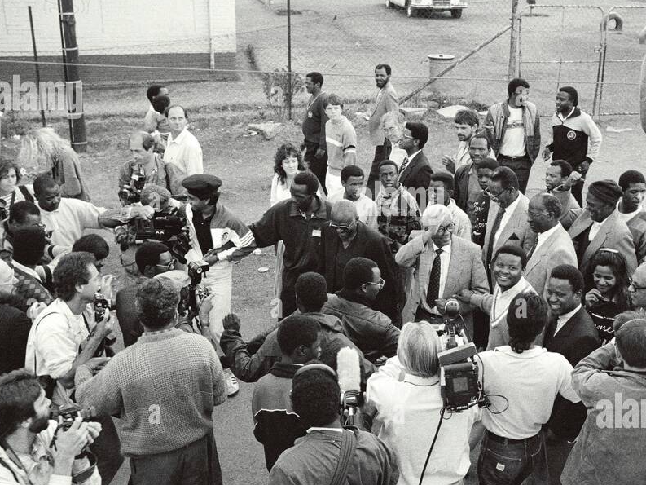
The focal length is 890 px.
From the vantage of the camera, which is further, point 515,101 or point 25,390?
point 515,101

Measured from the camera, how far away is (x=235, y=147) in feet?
47.5

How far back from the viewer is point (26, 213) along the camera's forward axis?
6.73m

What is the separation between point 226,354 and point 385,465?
1.55 metres

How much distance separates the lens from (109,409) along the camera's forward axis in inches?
180

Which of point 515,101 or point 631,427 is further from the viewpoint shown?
point 515,101

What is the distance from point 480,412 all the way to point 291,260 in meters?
2.61

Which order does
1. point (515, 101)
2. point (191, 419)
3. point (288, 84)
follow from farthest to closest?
point (288, 84)
point (515, 101)
point (191, 419)

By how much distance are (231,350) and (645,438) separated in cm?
237

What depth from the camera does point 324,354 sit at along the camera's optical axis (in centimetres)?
490

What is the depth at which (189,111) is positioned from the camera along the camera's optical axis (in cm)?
1663

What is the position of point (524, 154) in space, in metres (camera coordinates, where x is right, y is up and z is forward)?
(2.13, 0.93, 9.33)

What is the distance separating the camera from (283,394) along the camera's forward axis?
4.59 m

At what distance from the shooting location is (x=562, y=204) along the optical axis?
6745 mm

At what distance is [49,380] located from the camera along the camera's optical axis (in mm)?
4986

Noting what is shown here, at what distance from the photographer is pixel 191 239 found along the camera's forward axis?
277 inches

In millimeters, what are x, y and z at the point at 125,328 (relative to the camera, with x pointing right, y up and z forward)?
(-1244, -541, 5786)

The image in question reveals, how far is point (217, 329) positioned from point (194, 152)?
210 centimetres

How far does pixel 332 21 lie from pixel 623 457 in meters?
23.5

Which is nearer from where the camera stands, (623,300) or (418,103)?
(623,300)

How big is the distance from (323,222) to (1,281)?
2387mm

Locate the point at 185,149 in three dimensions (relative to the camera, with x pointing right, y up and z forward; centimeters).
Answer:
(-129, 88, 857)

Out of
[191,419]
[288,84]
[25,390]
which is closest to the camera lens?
[25,390]
